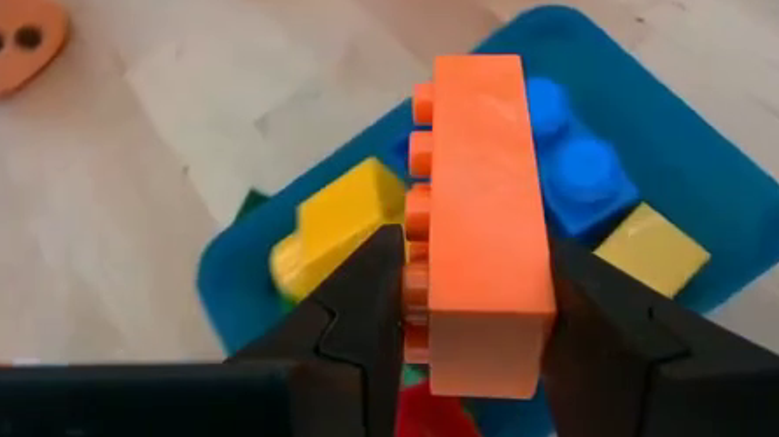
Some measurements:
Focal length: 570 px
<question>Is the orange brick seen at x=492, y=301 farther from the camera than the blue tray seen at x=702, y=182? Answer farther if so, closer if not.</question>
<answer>closer</answer>
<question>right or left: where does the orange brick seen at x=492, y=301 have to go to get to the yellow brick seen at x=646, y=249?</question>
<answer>right</answer>
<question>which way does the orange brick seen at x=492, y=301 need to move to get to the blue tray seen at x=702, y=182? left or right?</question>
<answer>right</answer>
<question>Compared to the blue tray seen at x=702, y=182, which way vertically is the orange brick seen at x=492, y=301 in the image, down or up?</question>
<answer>down</answer>
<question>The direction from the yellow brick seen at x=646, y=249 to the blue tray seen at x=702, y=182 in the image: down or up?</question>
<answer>up</answer>
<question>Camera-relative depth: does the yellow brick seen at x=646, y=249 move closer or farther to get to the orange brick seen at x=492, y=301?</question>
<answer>closer</answer>
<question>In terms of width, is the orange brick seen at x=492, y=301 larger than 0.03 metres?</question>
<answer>no</answer>
